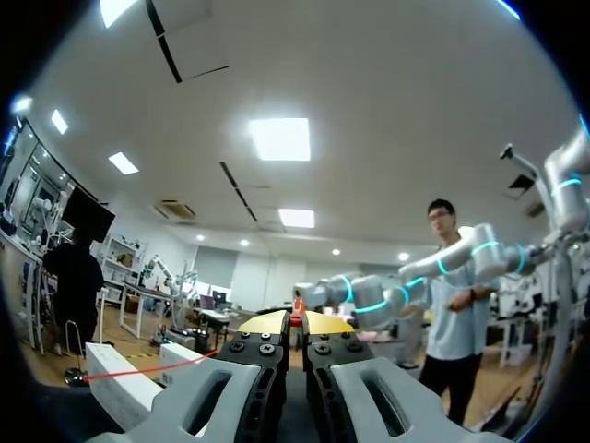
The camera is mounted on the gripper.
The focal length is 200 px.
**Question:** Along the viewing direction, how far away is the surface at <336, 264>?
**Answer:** 17.1 feet

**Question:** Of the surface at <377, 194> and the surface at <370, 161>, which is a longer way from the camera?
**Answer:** The surface at <377, 194>

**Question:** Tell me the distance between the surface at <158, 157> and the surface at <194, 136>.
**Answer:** 3.0 feet

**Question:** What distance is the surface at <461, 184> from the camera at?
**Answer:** 6.7 feet

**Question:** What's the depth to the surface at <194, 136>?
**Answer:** 6.2 feet

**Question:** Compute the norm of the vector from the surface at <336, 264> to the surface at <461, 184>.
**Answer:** 12.5 feet

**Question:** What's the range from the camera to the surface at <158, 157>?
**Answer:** 7.3 feet

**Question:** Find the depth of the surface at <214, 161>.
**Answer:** 7.7 feet

